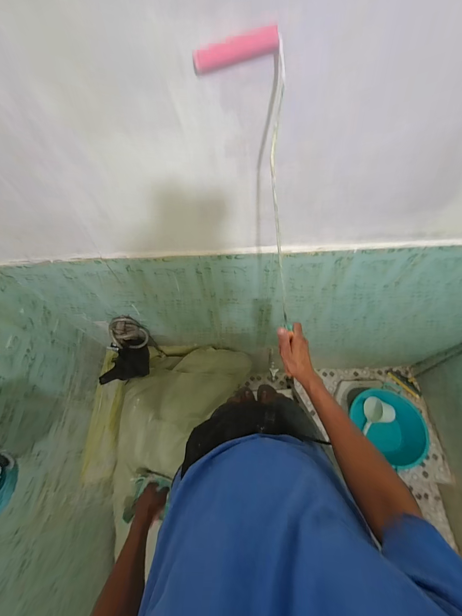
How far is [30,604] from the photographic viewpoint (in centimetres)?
78.7

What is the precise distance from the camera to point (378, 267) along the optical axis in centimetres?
71.6

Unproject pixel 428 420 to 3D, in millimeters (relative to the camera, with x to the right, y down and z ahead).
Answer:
(1256, 719, 1564)

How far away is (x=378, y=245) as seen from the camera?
64.3 centimetres

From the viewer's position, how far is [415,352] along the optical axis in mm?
1408

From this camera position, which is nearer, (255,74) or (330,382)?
(255,74)

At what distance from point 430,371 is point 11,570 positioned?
6.927ft

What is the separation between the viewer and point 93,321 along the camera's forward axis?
3.401 feet

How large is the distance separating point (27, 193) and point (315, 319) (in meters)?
0.975

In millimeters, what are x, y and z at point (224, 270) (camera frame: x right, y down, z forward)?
(-20, -112, 726)

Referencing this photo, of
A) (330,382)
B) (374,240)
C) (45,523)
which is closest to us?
(374,240)

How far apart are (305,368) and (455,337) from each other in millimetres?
1229

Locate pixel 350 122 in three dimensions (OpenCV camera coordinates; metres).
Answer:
(0.210, -0.325, 0.431)

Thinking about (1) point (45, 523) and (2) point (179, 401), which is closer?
(1) point (45, 523)

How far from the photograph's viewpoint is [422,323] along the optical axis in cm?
104.3

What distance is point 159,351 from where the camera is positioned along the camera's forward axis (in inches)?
53.50

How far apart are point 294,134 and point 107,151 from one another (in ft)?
1.083

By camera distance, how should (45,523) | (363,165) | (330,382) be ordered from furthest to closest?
(330,382), (45,523), (363,165)

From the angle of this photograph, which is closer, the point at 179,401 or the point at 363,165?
the point at 363,165

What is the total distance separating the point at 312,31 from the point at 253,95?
0.101m

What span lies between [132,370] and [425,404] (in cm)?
179.5

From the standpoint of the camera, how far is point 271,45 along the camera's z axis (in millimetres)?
311

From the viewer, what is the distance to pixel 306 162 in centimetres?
47.4
